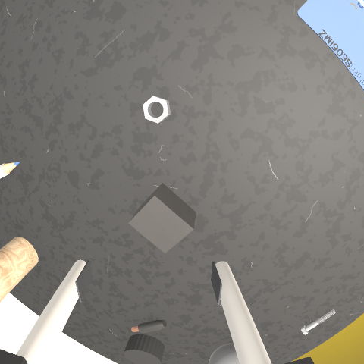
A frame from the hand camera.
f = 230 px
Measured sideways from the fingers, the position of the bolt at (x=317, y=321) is 142 millimeters to the right.
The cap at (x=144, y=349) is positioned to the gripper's left.
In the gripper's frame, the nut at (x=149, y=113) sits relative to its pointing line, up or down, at 87 millimeters up.
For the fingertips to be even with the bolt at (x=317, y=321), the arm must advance 10 millimeters.
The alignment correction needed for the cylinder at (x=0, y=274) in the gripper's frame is 122 millimeters to the left and 24 millimeters down.
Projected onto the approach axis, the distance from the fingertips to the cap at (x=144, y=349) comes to 32 millimeters.
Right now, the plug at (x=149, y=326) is 92 millimeters from the gripper tips.
